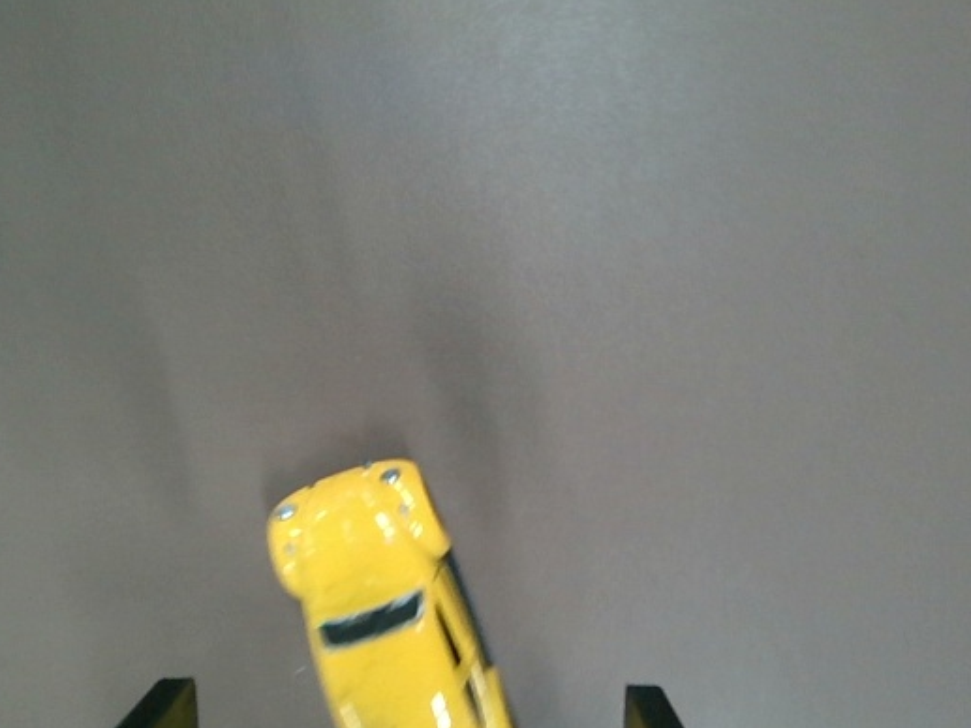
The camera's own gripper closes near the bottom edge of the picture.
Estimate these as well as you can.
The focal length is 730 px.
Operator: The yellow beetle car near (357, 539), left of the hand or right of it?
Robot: left
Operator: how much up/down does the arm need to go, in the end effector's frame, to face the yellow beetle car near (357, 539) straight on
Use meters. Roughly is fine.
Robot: 0.03 meters up
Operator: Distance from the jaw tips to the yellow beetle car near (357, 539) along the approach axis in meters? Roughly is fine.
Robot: approximately 0.03 meters
